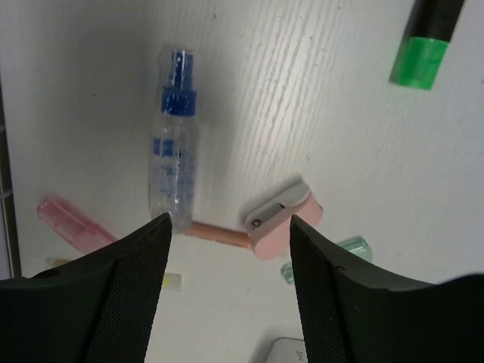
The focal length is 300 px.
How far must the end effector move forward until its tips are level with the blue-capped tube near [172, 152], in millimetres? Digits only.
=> 68
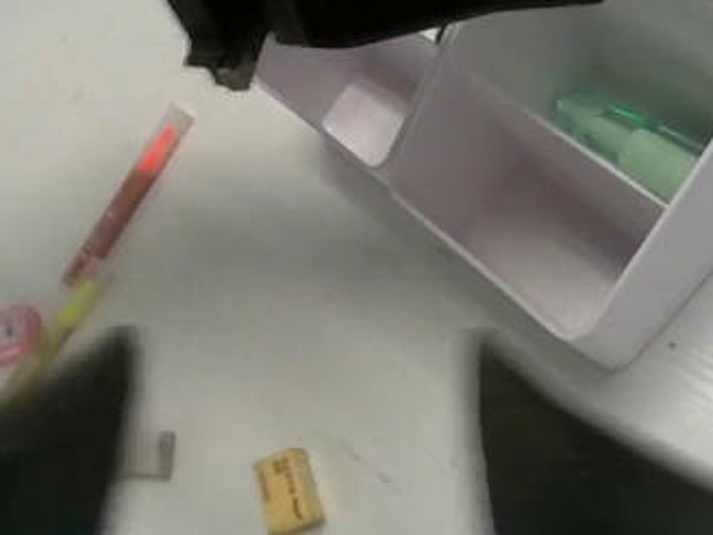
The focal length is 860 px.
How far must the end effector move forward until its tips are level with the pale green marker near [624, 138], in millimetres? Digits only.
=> 166
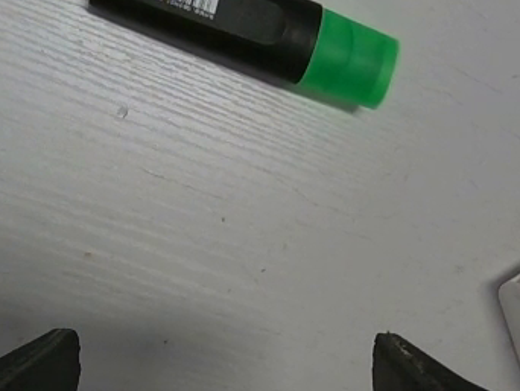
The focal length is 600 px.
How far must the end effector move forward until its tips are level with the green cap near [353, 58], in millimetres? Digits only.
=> 106
